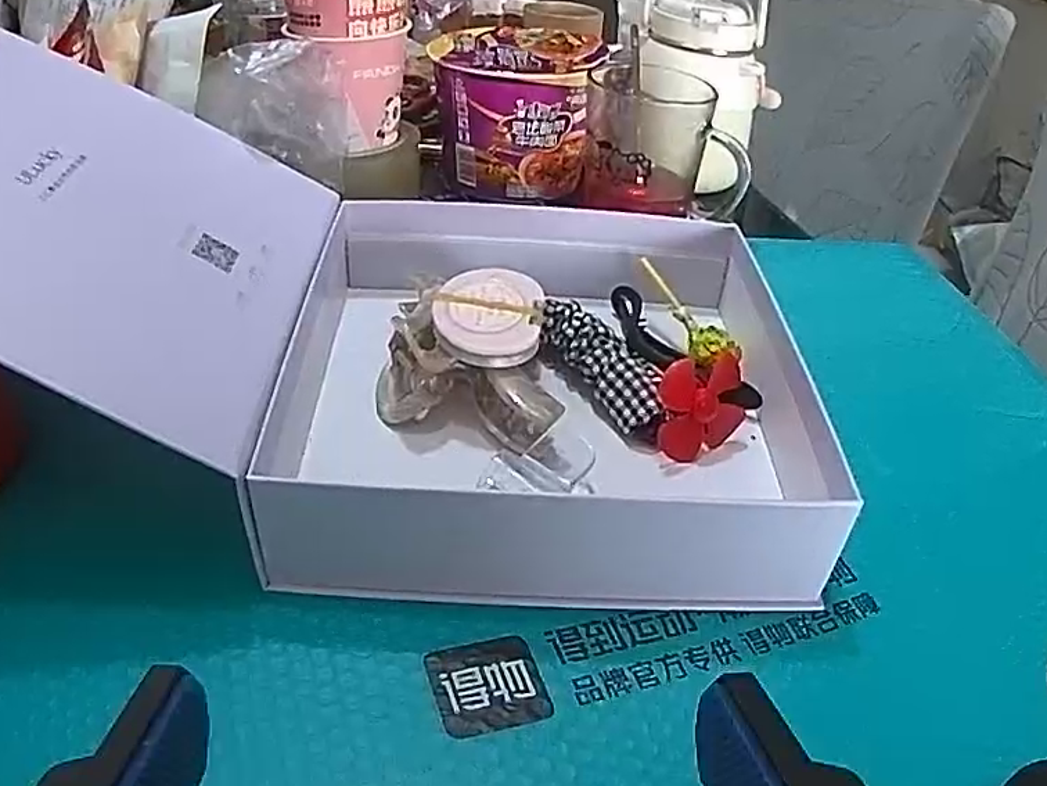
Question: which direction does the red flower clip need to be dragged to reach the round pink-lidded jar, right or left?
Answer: left

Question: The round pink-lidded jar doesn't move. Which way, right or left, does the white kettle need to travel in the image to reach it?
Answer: left

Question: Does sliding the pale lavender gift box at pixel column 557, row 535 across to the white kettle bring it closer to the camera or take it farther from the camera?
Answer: farther

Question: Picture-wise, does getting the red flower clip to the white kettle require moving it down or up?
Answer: up

